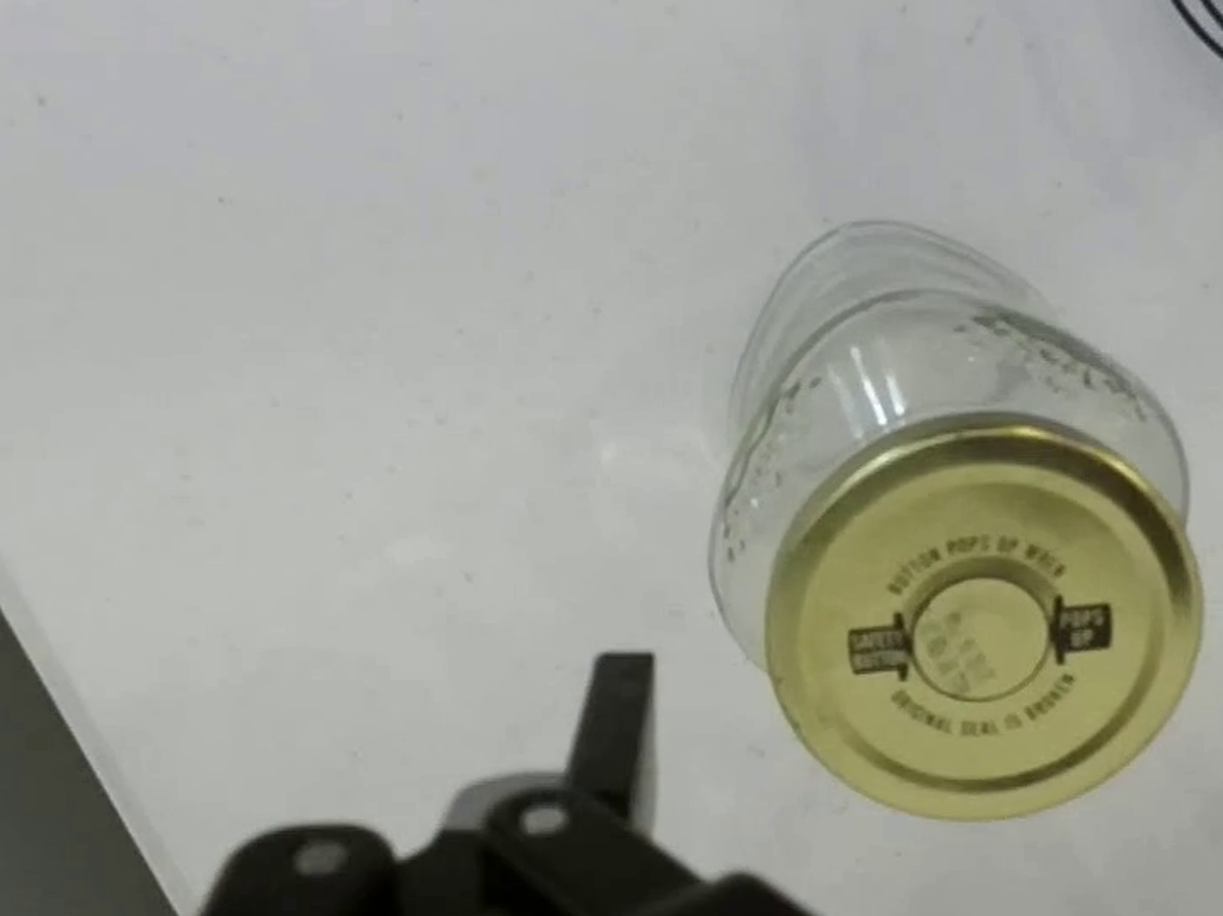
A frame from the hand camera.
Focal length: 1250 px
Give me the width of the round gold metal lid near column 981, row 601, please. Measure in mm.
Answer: I'd say 63 mm.
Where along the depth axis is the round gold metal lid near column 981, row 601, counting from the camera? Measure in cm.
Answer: The round gold metal lid near column 981, row 601 sits about 17.6 cm away.
